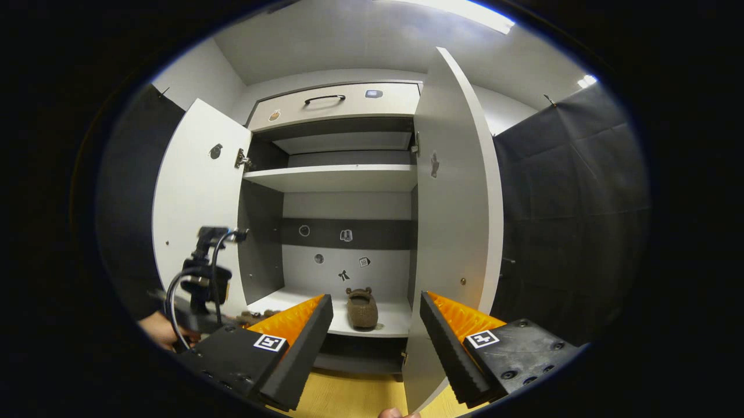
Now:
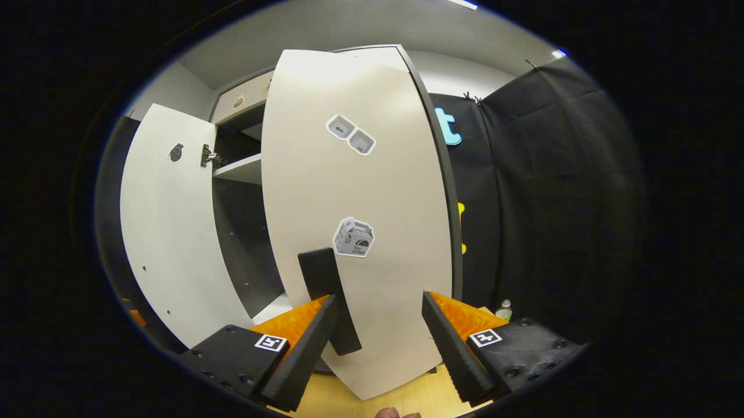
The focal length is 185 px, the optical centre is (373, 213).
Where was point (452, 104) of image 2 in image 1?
hidden
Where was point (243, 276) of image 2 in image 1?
[248, 266]
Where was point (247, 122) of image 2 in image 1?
[280, 135]
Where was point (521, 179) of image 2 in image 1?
[519, 218]
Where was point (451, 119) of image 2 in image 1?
hidden
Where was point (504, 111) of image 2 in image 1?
[514, 149]
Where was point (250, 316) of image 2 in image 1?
[247, 303]
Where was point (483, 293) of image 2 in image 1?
hidden
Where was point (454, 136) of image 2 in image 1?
hidden
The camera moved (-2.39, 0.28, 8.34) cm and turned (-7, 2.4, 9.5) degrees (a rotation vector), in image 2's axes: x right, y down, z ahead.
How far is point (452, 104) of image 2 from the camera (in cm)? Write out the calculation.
In image 1: hidden, so can't triangulate
Depth: about 92.3 cm
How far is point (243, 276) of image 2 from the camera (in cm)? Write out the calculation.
In image 1: (248, 266)
Lens distortion: too large to triangulate
Depth: about 36.5 cm
